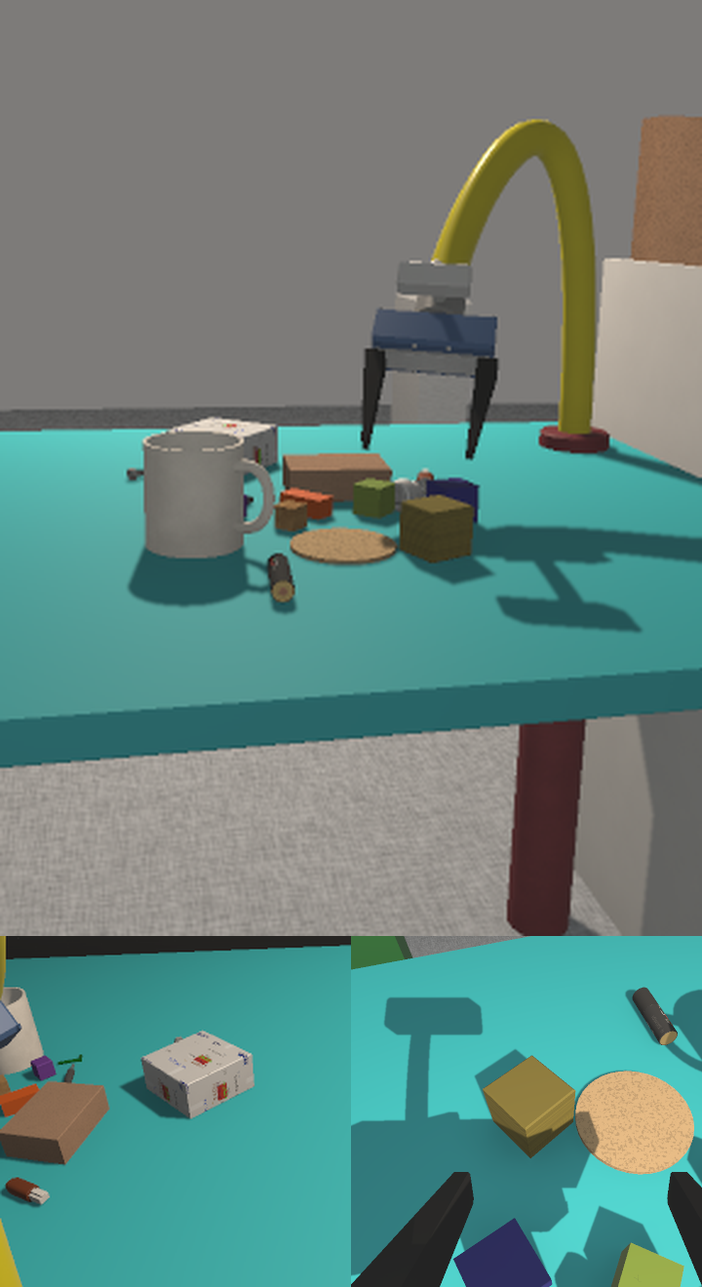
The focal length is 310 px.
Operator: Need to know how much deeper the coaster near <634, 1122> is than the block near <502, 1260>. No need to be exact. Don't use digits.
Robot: seven centimetres
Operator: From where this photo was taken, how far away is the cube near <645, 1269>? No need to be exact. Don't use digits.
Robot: sixteen centimetres
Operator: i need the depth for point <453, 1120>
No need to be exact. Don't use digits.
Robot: twenty-six centimetres
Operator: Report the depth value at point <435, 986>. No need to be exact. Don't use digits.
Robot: thirty-six centimetres
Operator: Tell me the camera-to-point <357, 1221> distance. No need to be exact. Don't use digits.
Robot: twenty-two centimetres
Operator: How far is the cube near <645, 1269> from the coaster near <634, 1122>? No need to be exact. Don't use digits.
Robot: eleven centimetres
